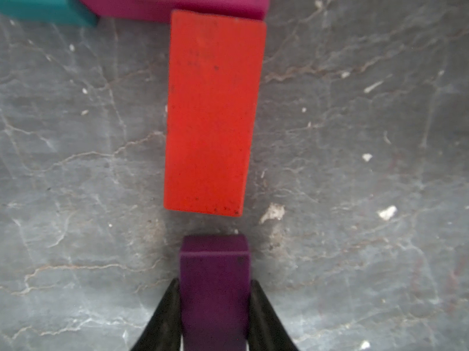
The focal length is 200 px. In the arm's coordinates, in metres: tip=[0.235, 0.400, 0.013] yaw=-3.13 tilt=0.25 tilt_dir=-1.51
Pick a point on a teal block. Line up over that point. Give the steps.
Teal block: at (38, 12)
Where the gripper would land: (221, 288)
Error right in the image ≈ -0.062 m
Error up in the image ≈ 0.106 m
Image right, in the arm's axes = (cos(yaw), sin(yaw)) = (cos(-3.13), sin(-3.13)) = (-1.000, -0.012)
Image up, in the arm's axes = (-sin(yaw), cos(yaw)) = (0.012, -1.000)
Move = error right × image right + error up × image up = -0.062 × (-1.000, -0.012) + 0.106 × (0.012, -1.000) = (0.063, -0.105) m
Target = tip + move = (0.235, 0.400) + (0.063, -0.105) = (0.298, 0.295) m
Length of the move = √(0.063² + (-0.105)²) = 0.122 m
Lined up to begin with (within 0.02 m)? 0.122 ≥ 0.02, so no
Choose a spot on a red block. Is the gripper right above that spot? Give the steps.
Red block: at (211, 112)
Where the gripper would land: (221, 288)
Error right in the image ≈ -0.004 m
Error up in the image ≈ 0.075 m
Image right, in the arm's axes = (cos(yaw), sin(yaw)) = (cos(-3.13), sin(-3.13)) = (-1.000, -0.012)
Image up, in the arm's axes = (-sin(yaw), cos(yaw)) = (0.012, -1.000)
Move = error right × image right + error up × image up = -0.004 × (-1.000, -0.012) + 0.075 × (0.012, -1.000) = (0.005, -0.075) m
Target = tip + move = (0.235, 0.400) + (0.005, -0.075) = (0.240, 0.325) m
Length of the move = √(0.005² + (-0.075)²) = 0.075 m
Lined up (within 0.02 m)? 0.075 ≥ 0.02, so no
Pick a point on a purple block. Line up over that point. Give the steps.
Purple block: at (215, 288)
Where the gripper would land: (221, 288)
Error right in the image ≈ -0.003 m
Error up in the image ≈ 0.013 m
Image right, in the arm's axes = (cos(yaw), sin(yaw)) = (cos(-3.13), sin(-3.13)) = (-1.000, -0.012)
Image up, in the arm's axes = (-sin(yaw), cos(yaw)) = (0.012, -1.000)
Move = error right × image right + error up × image up = -0.003 × (-1.000, -0.012) + 0.013 × (0.012, -1.000) = (0.003, -0.013) m
Target = tip + move = (0.235, 0.400) + (0.003, -0.013) = (0.238, 0.387) m
Length of the move = √(0.003² + (-0.013)²) = 0.013 m
Lined up to begin with (within 0.02 m)? 0.013 < 0.02, so yes
